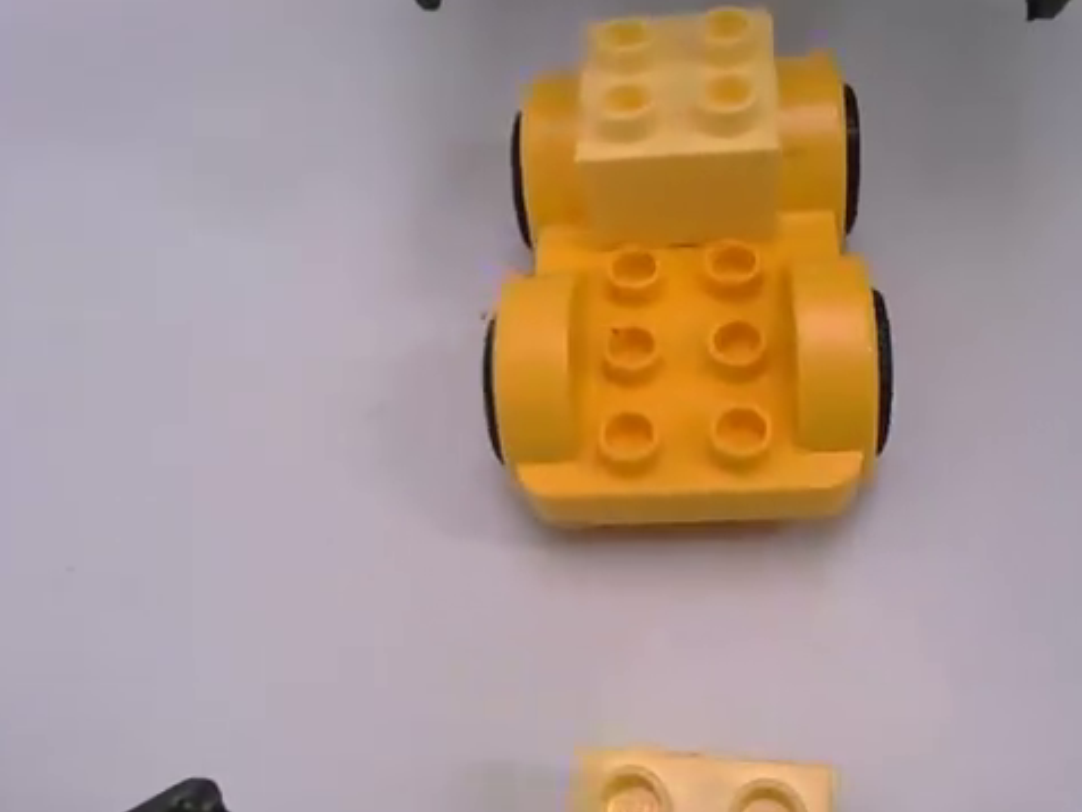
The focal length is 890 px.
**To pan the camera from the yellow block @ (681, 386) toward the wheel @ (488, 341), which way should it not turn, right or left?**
right

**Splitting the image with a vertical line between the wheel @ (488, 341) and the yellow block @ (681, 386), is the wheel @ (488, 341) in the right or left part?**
left

